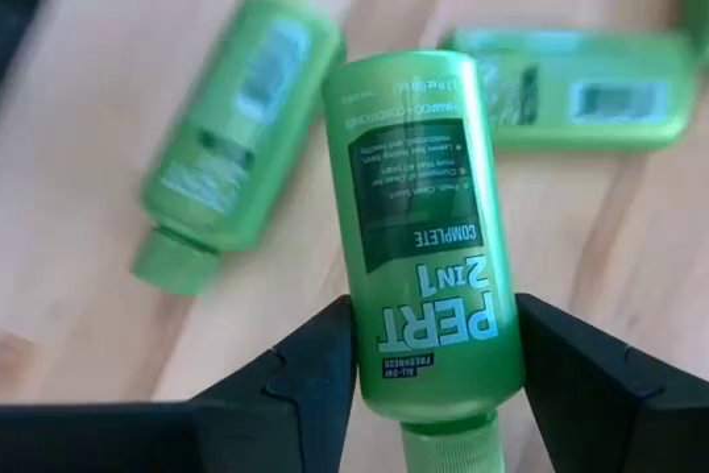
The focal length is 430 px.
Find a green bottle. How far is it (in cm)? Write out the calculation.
Position in the image: (440, 362)
Opposite edges: (348, 275), (506, 254)
Size in the image = √((506 - 348)² + (275 - 254)²) = 159 px
Real size ≈ 3.5 cm
Distance = focal length × real size / size in the image = 430 × 3.5 / 159 = 9.5 cm
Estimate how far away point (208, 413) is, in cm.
3.6
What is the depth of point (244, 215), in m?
0.130
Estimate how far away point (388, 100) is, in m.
0.092
